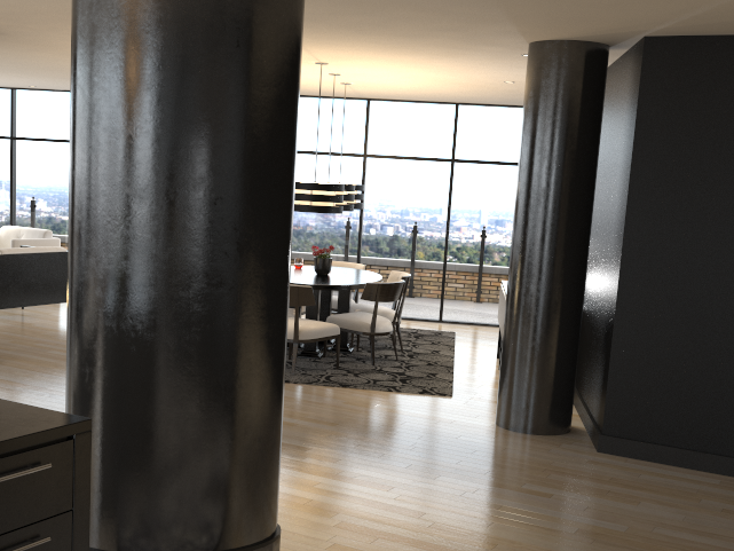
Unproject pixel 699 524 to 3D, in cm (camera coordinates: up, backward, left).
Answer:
(-135, -546, -180)

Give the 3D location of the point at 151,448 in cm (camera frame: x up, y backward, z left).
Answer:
(-67, -383, 83)

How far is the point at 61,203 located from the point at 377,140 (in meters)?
4.92

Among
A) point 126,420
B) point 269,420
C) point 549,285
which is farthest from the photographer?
point 549,285

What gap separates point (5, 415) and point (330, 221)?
10.5m

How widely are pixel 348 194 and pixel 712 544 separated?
253 inches

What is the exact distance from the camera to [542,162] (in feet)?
23.3

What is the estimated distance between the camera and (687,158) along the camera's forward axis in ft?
21.4

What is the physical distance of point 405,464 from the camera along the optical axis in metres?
6.24

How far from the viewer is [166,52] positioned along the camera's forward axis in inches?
146

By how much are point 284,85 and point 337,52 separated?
4.54m

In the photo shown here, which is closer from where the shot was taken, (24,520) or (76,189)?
(24,520)

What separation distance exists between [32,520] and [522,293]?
518cm

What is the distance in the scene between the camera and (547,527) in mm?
5225

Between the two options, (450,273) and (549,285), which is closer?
(549,285)

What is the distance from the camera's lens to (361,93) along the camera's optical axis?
39.8 feet

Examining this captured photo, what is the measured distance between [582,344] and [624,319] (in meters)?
1.62

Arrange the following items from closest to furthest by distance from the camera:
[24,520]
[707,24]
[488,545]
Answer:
[24,520]
[488,545]
[707,24]

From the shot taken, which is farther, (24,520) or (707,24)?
(707,24)

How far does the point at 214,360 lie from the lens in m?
3.87

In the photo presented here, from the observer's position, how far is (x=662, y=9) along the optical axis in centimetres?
570

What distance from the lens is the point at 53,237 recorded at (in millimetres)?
13252

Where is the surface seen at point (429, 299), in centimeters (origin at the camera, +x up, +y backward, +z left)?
(-31, -1295, -80)
